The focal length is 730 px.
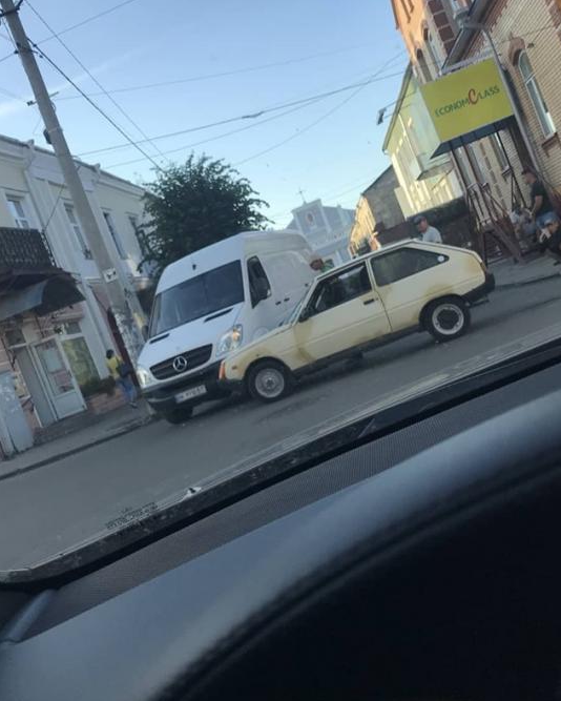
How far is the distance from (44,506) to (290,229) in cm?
1076

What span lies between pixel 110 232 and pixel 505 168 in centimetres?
1204

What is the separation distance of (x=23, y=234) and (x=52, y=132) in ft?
14.8

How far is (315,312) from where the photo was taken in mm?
8901

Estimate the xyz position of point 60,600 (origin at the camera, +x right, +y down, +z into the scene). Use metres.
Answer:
(-0.58, 0.66, 1.91)

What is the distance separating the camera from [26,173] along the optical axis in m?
21.7

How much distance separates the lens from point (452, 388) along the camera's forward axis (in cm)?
229

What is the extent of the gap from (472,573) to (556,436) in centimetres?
39

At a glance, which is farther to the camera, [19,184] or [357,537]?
[19,184]

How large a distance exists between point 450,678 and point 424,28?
57.9 ft

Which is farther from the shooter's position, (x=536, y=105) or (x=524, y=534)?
(x=536, y=105)

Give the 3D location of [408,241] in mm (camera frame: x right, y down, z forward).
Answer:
(1524, -1305, 8742)

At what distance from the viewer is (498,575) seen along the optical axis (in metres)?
1.63

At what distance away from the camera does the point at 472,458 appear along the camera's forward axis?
68.8 inches

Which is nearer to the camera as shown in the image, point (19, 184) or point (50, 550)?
point (50, 550)

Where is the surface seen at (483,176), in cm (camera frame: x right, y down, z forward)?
(659, -565, 2377)

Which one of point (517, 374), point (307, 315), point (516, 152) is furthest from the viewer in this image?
point (516, 152)

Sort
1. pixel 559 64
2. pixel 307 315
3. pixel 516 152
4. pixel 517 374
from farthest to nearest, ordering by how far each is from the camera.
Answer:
pixel 516 152
pixel 559 64
pixel 307 315
pixel 517 374

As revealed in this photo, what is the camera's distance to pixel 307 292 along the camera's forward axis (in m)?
9.14

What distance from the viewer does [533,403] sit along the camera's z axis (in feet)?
6.28

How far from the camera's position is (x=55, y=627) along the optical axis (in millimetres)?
1705

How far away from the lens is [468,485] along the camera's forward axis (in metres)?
1.67

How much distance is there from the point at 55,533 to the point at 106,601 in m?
1.49
